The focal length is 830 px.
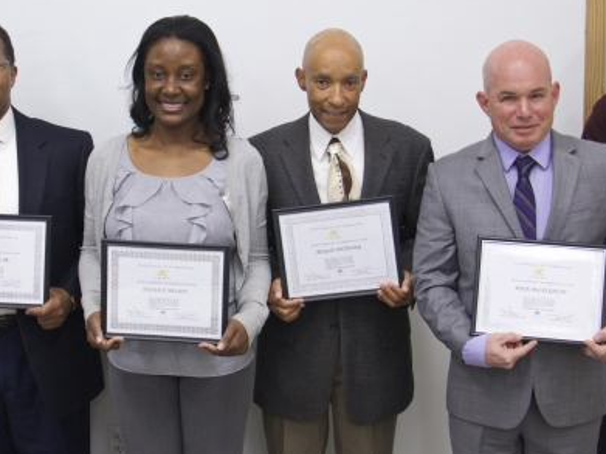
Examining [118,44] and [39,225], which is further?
[118,44]

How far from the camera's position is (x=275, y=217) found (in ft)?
7.02

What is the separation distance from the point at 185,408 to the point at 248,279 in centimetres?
37

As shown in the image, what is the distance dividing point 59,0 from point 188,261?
1.20 m

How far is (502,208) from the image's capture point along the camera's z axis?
2046 millimetres

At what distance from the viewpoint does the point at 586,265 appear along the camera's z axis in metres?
1.96

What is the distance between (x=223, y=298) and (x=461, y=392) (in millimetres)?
653

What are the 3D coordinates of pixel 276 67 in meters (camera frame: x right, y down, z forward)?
(-0.09, -0.53, 2.77)

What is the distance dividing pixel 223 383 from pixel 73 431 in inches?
25.9

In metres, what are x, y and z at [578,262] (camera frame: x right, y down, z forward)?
(0.63, 0.08, 1.96)

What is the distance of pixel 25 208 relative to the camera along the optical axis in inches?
90.4

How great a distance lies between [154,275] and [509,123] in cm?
94

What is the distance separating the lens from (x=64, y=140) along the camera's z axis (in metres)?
2.38

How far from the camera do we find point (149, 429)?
2112 mm

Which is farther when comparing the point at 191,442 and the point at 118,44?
the point at 118,44

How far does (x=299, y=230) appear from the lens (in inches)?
84.7

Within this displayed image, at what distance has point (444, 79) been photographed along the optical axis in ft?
9.22

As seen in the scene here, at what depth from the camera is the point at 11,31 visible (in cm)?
270

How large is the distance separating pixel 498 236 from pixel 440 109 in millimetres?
903

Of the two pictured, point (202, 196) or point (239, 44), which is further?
point (239, 44)

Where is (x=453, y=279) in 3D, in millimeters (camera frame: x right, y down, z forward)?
(377, 134, 2126)
